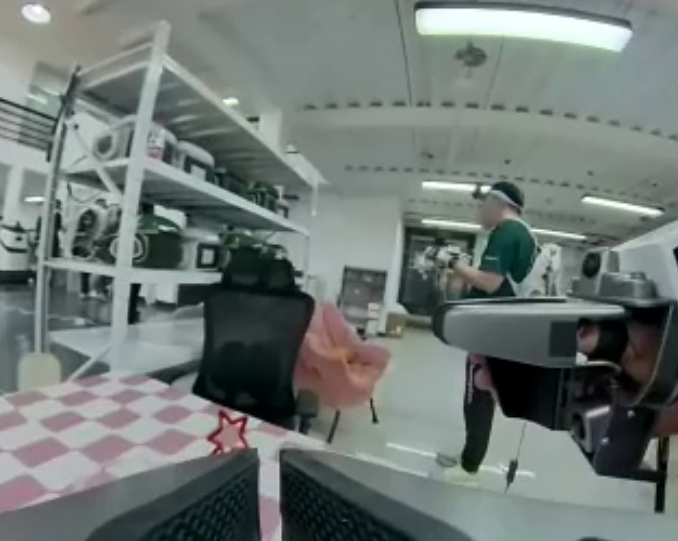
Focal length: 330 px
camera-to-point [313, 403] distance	4 feet
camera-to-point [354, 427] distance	8 feet
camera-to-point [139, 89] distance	4 feet
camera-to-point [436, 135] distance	12 feet
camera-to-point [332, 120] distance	11 feet
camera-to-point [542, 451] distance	7 feet
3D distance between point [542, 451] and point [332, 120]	12 feet
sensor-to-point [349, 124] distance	11 feet
